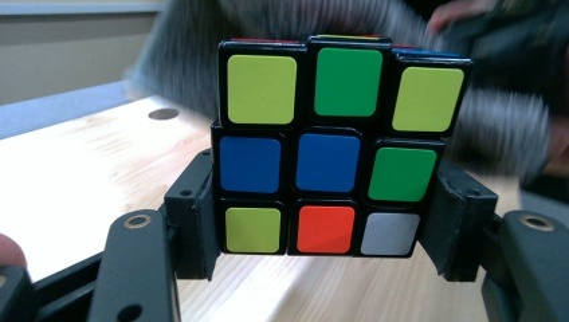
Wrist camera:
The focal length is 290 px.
Can you tell me whether the grey cloth at x=497, y=128 or pixel x=214, y=242 is closer to the camera? Answer in a sentence.

The grey cloth at x=497, y=128 and pixel x=214, y=242 differ in depth, and the closer of them is pixel x=214, y=242.

Work out how far the sharply focused cube at x=329, y=154 is from the grey cloth at x=497, y=128. Answer in a sentence.

The grey cloth at x=497, y=128 lies at a distance from the sharply focused cube at x=329, y=154 of about 0.115 m.

Between pixel x=348, y=168 and pixel x=214, y=242, how far is it? Answer in a sentence.

Between pixel x=214, y=242 and pixel x=348, y=168, the distance is 0.044 m.

